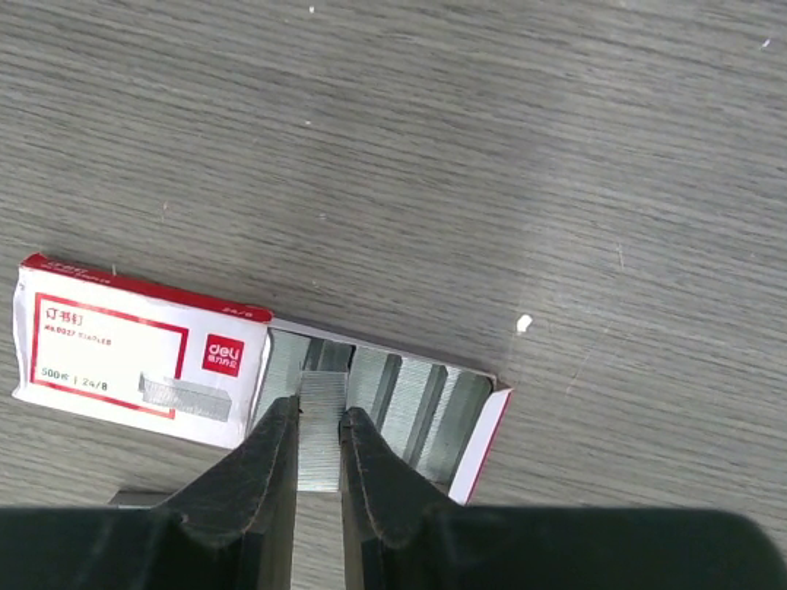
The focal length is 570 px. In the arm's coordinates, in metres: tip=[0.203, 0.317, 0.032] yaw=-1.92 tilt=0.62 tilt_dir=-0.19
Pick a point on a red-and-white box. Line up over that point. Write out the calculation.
Red-and-white box: at (130, 351)
Where the gripper would land: (318, 418)
Gap right in the image ≈ -0.052 m
Gap up in the image ≈ 0.015 m
Image right, in the arm's axes = (cos(yaw), sin(yaw)) = (cos(-1.92), sin(-1.92)) = (-0.342, -0.940)
Image up, in the arm's axes = (-sin(yaw), cos(yaw)) = (0.940, -0.342)
Move = gap right · image right + gap up · image up = -0.052 · (-0.342, -0.940) + 0.015 · (0.940, -0.342) = (0.032, 0.044) m
New position = tip + move = (0.203, 0.317) + (0.032, 0.044) = (0.235, 0.361) m
Distance to move = √(0.032² + 0.044²) = 0.054 m
Lined up to begin with (within 0.02 m)? 0.054 ≥ 0.02, so no
